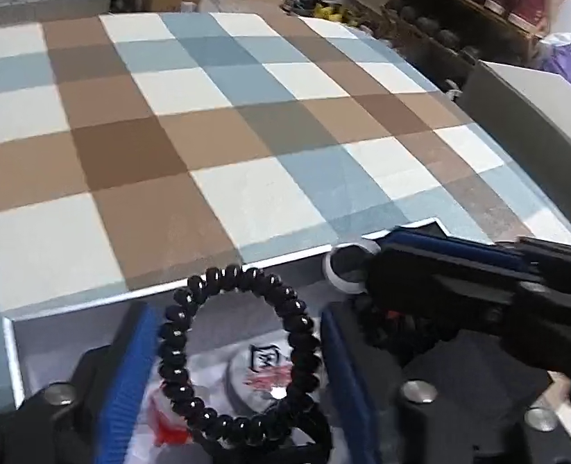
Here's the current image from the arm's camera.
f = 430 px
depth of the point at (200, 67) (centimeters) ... 34.9
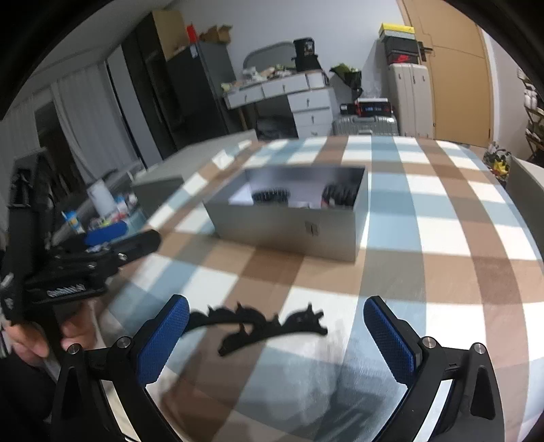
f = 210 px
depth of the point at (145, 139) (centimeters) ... 234.5
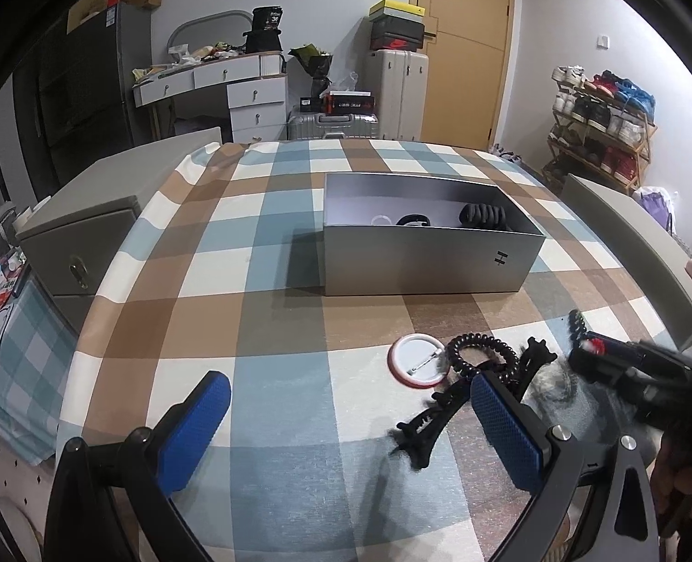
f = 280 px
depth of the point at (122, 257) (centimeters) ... 23.4
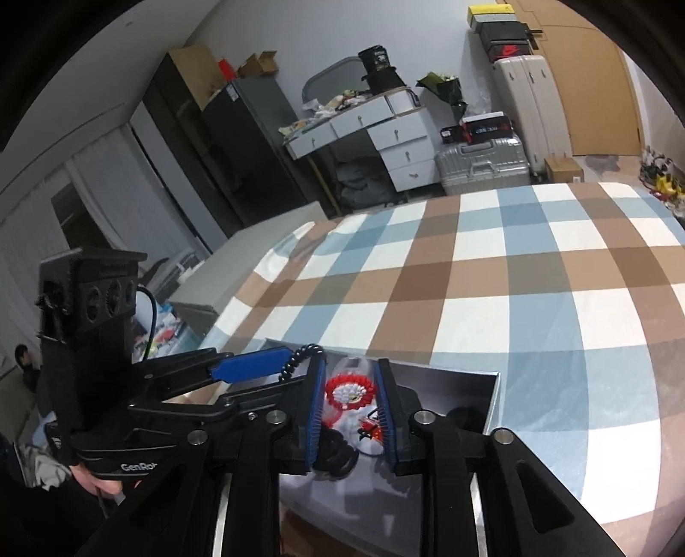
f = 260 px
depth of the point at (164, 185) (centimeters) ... 237.5
